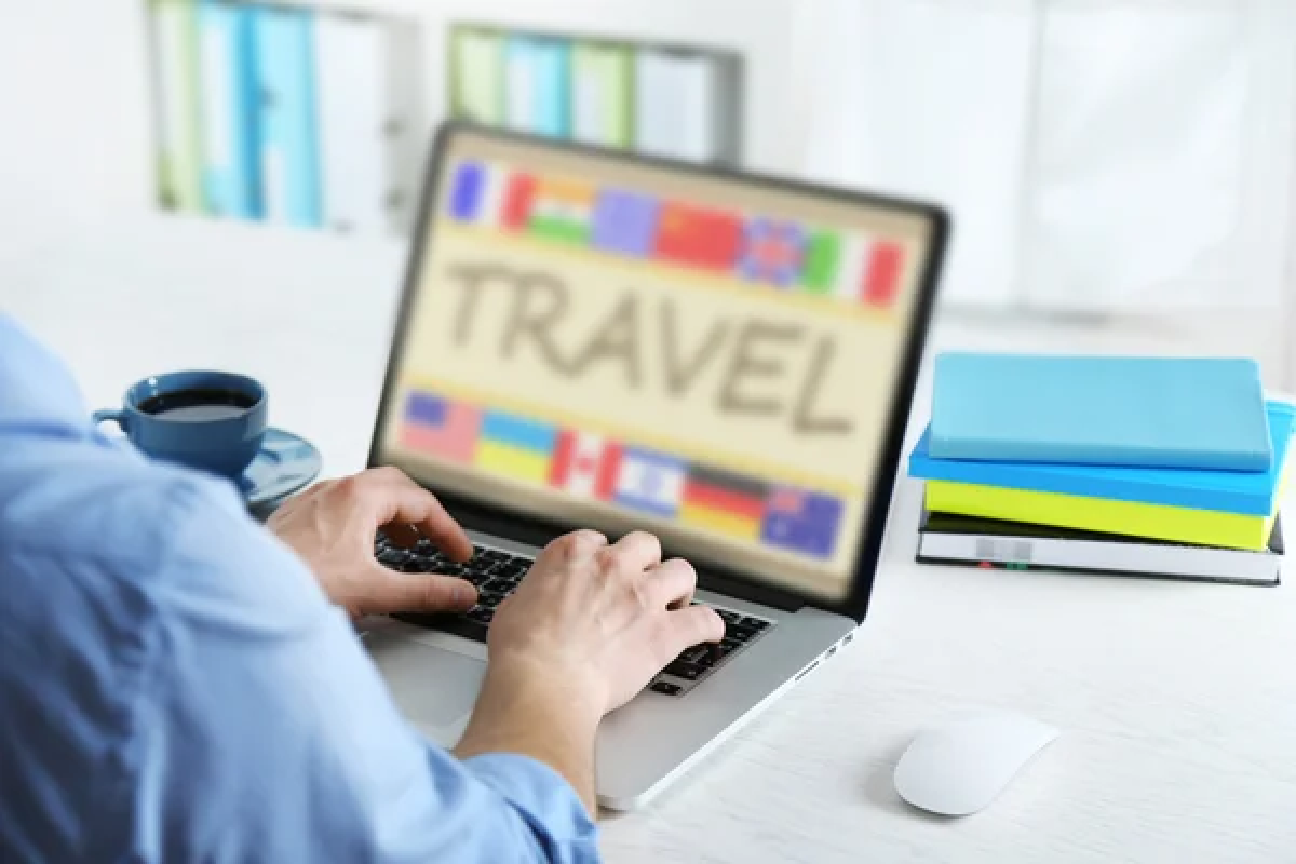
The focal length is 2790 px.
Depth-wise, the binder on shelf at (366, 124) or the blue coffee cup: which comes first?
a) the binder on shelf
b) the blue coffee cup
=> b
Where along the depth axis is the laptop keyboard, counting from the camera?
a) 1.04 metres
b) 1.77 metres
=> b
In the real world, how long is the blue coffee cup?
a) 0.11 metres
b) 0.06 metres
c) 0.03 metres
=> a
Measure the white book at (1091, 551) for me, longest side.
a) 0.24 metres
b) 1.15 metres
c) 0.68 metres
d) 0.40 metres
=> a
